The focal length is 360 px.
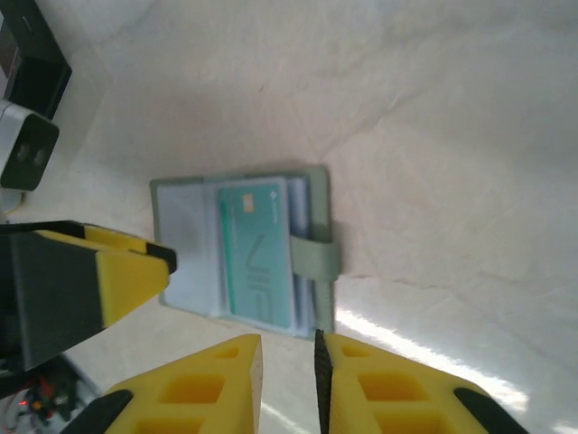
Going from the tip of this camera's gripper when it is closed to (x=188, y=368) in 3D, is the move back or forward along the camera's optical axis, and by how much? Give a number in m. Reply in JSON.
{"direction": "back", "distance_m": 0.022}

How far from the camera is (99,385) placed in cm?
38.8

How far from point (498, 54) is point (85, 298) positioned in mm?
209

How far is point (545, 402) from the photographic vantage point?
0.15 meters

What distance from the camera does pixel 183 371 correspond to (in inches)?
2.77

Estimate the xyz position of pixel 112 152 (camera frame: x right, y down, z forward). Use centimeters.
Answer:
(-15.8, -6.1, 32.4)

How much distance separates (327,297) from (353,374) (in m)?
0.14

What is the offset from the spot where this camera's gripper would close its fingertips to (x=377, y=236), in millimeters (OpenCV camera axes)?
(48, -25, 96)

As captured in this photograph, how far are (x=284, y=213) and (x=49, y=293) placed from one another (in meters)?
0.12

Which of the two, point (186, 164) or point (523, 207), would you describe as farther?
point (186, 164)

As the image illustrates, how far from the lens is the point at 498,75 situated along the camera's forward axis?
15.0cm

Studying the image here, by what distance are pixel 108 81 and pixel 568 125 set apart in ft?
1.09

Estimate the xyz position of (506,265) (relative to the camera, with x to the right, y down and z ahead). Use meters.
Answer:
(0.098, 0.021, 0.156)

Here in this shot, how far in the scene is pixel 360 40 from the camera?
182 millimetres

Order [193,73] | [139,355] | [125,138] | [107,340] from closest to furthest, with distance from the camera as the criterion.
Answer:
[193,73] → [125,138] → [139,355] → [107,340]

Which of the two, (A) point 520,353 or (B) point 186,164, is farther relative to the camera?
(B) point 186,164

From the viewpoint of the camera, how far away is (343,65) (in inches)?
7.45

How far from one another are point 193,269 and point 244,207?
0.241ft

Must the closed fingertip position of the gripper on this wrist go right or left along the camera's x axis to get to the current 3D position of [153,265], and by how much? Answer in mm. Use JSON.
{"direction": "left", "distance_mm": 69}

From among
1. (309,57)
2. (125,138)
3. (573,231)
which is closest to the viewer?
(573,231)

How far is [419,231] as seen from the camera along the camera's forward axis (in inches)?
6.94

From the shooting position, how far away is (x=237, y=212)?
0.742ft

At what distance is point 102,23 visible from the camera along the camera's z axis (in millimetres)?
312

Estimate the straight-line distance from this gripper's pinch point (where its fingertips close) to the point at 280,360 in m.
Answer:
0.16

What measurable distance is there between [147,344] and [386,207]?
25.7 cm

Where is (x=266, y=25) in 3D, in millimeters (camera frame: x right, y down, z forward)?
(-11, -117, 214)

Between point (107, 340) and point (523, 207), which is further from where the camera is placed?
point (107, 340)
